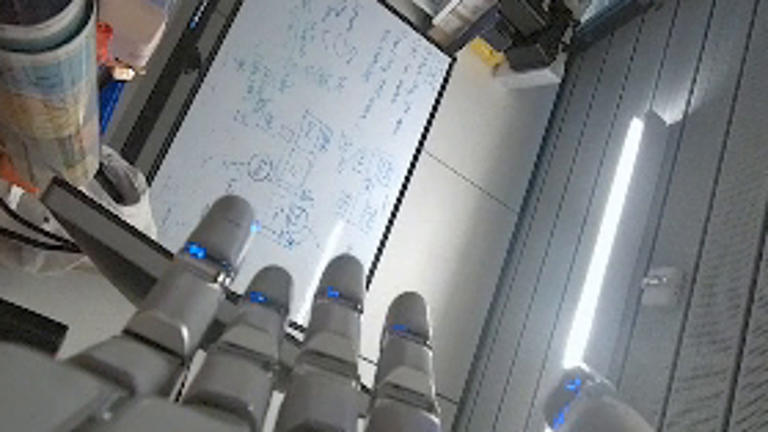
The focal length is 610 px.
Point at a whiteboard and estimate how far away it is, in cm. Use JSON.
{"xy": [298, 136], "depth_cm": 203.8}
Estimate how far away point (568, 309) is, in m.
2.242
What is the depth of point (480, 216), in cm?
265.8
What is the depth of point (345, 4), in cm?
213.3
